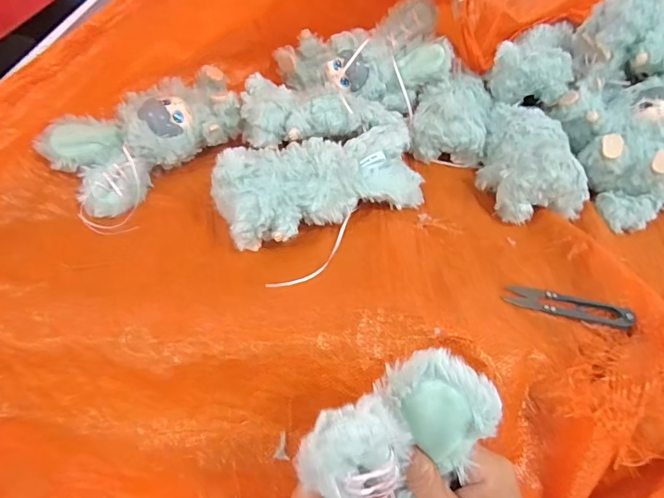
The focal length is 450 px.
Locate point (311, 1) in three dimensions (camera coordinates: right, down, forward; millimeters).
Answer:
(-30, -362, 651)

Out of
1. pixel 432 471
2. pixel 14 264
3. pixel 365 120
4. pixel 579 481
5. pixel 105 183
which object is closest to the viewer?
pixel 432 471

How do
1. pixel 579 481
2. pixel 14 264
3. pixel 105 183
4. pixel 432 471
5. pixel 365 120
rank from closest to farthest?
pixel 432 471 → pixel 579 481 → pixel 14 264 → pixel 105 183 → pixel 365 120

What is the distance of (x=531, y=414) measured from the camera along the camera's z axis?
36.6cm

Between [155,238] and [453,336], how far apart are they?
30.0 cm

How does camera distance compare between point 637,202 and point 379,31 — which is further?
point 379,31

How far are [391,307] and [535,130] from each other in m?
0.283

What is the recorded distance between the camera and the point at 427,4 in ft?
1.873

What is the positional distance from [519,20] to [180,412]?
62.2 cm

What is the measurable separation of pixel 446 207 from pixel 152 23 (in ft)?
1.204

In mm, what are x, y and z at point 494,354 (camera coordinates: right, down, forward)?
(130, 85, 362)

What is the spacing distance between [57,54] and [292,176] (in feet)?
0.795

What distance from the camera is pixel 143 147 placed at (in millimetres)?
478

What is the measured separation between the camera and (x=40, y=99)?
41.9 centimetres

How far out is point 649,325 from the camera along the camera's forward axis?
37.1 centimetres

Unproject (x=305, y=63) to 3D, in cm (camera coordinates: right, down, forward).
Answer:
(-3.5, -24.5, 58.9)

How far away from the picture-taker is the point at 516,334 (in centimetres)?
38.9

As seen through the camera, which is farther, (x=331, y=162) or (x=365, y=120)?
(x=365, y=120)

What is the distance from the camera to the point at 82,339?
35.8 centimetres

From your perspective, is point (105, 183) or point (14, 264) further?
point (105, 183)

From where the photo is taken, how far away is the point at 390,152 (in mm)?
491

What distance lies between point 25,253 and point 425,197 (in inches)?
16.05

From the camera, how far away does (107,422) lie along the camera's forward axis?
1.208 feet
